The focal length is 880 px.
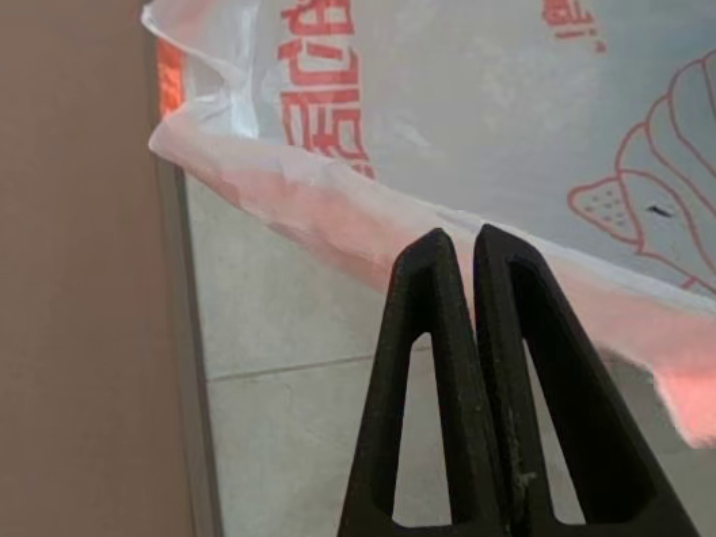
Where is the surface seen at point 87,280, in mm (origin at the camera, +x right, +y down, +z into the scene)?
(-143, 7, 473)

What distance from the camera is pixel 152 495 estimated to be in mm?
512

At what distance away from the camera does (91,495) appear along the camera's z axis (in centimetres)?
43.6

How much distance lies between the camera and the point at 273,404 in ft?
2.15

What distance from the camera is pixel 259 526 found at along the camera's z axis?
0.63m

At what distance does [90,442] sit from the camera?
44.1 cm

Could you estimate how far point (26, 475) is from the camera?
0.38 meters

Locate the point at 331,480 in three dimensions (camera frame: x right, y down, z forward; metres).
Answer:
(-0.019, 0.156, 0.642)

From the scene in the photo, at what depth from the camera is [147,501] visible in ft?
1.66

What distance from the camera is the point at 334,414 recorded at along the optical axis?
0.65 meters

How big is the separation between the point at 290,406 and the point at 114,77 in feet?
0.85

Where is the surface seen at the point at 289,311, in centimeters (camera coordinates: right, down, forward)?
(-5.2, 3.3, 67.6)

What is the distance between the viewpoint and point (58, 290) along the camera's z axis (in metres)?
0.43
